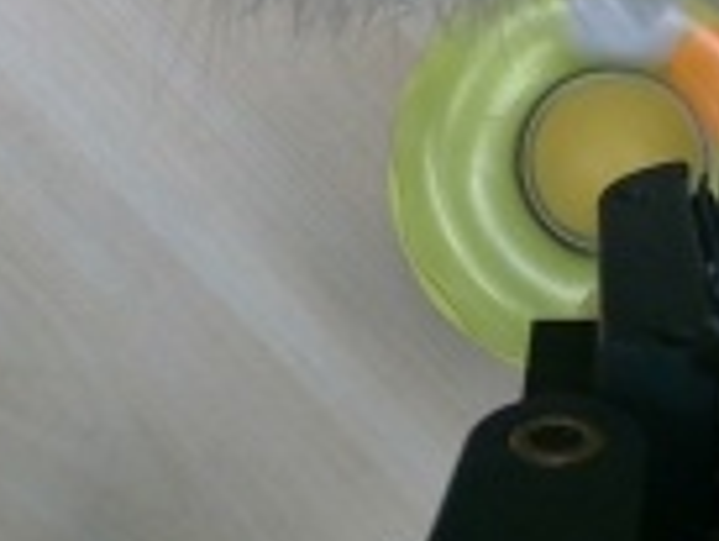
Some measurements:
Taking depth into account, pixel column 369, row 217 and pixel column 149, row 286 are 5.8 cm apart.
The actual distance between pixel column 443, row 433 and pixel column 343, row 55 is close to 10.2 cm.
A straight line from pixel column 76, row 196 to pixel column 23, row 202 would be 1.3 cm long.
The distance from the camera to pixel column 343, row 55 comes out to 29.4 cm.
The distance between the lens and pixel column 286, row 107 is 29.8 cm.
